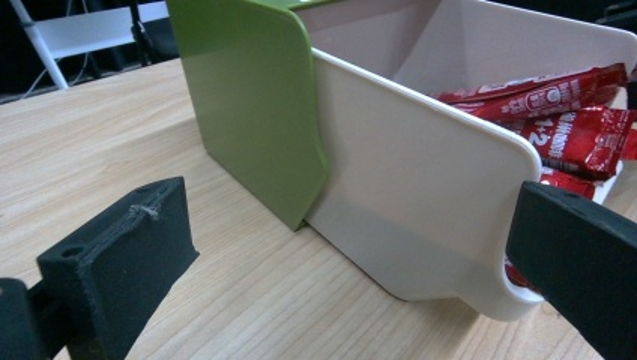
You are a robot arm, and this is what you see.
> How far is the white side wall at (419, 203) from me, looking through this camera?
112 mm
> From where this photo was taken, how far away is the spot at (373, 62)?
224 mm
> How much distance lies between the spot at (373, 62) and the white side wall at (419, 203), point to point?
143 mm
> Please determine how far apart the spot at (356, 56) and the spot at (311, 233) are.
117 mm
> Determine the additional camera distance of the spot at (356, 56) over the spot at (428, 158).
111 mm
